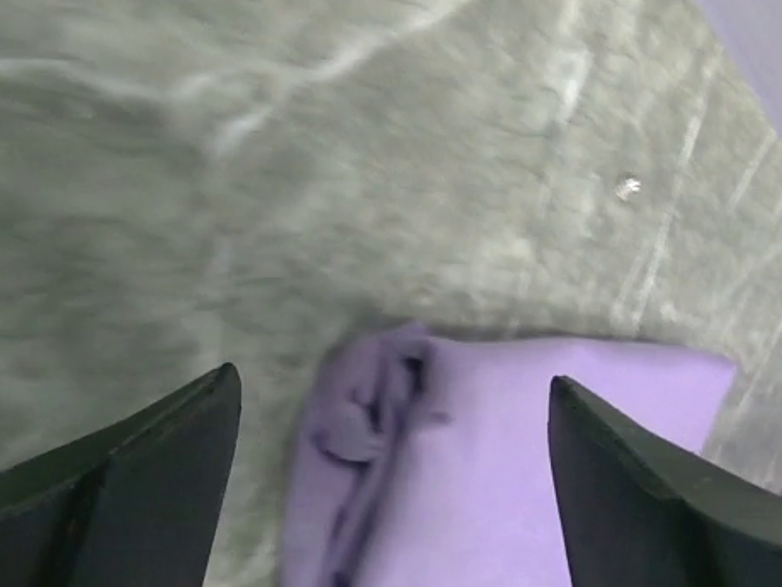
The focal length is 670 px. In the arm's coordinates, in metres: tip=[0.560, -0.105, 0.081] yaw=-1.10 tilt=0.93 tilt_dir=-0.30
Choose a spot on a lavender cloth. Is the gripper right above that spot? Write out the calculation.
Lavender cloth: at (424, 507)
Where the gripper would land: (255, 327)
Offset right in the image: about 0.036 m
Offset up in the image: about -0.058 m
Image right, in the arm's axes = (cos(yaw), sin(yaw)) = (cos(-1.10), sin(-1.10)) = (0.454, -0.891)
Image up, in the arm's axes = (-sin(yaw), cos(yaw)) = (0.891, 0.454)
Move = offset right * image right + offset up * image up = 0.036 * (0.454, -0.891) + (-0.058) * (0.891, 0.454) = (-0.035, -0.058) m
New position = tip + move = (0.560, -0.105) + (-0.035, -0.058) = (0.525, -0.163) m
Distance to move = sqrt((-0.035)^2 + (-0.058)^2) = 0.068 m
Lined up (within 0.02 m)? 0.068 >= 0.02, so no
